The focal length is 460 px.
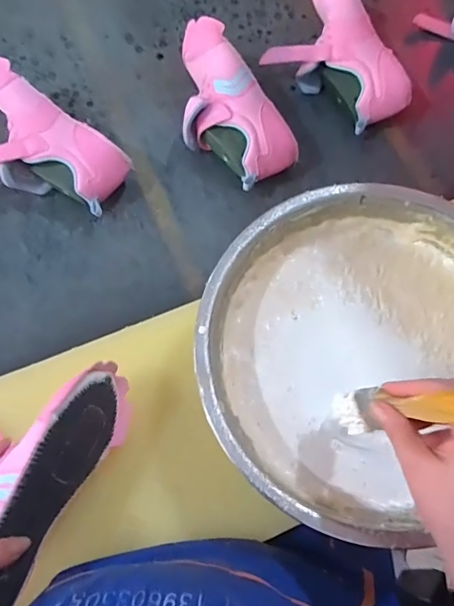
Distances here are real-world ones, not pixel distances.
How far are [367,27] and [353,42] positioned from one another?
26mm

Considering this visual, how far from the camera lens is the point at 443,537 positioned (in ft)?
0.868

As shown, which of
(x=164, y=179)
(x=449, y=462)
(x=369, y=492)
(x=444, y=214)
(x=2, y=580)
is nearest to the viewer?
(x=449, y=462)

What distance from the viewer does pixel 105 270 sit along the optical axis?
59.8 cm

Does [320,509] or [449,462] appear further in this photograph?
[320,509]

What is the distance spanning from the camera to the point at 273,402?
1.467 feet

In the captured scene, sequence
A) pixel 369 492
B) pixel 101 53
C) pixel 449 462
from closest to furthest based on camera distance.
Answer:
1. pixel 449 462
2. pixel 369 492
3. pixel 101 53

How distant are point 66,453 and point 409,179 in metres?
0.556

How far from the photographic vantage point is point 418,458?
28.9 centimetres

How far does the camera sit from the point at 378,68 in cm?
64.1

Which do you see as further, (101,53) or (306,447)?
(101,53)

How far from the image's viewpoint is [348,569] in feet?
1.379

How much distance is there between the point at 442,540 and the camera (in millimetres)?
265

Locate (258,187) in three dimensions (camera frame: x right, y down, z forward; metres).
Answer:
(0.043, -0.157, 0.642)

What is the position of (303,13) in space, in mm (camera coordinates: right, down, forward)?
(125, -463, 776)

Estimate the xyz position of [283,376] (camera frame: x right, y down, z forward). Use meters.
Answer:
(0.058, 0.075, 0.458)

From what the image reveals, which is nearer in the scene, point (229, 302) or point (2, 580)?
point (2, 580)

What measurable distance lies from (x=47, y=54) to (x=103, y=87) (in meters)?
0.103

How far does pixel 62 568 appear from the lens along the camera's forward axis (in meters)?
0.407

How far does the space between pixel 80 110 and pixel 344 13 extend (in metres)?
0.399

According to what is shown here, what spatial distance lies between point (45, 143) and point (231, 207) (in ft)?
0.793

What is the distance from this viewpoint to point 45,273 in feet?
1.949

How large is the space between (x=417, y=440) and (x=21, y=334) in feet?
1.525
